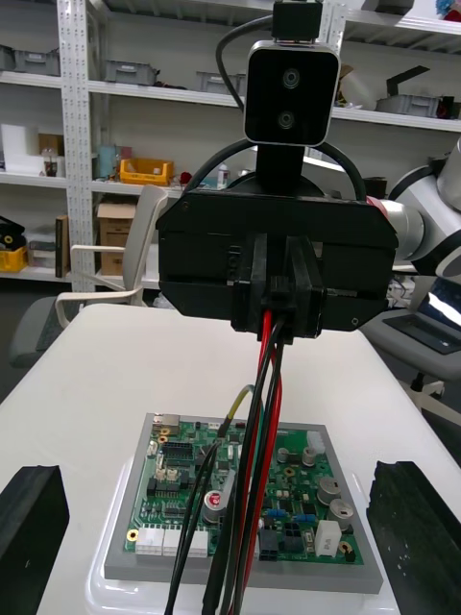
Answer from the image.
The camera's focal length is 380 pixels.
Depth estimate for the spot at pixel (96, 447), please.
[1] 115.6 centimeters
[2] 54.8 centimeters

[2] 54.8 centimeters

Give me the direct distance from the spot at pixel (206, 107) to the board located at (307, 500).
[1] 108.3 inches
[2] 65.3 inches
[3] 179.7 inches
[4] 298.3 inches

[1] 108.3 inches

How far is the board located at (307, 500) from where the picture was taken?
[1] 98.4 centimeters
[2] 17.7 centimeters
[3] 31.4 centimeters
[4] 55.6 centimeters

[3] 31.4 centimeters

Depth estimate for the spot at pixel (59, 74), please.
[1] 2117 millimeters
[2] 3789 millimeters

[1] 2117 millimeters

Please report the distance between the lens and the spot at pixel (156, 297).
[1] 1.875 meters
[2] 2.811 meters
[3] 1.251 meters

[2] 2.811 meters

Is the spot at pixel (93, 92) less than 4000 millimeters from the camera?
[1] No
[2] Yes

[2] Yes

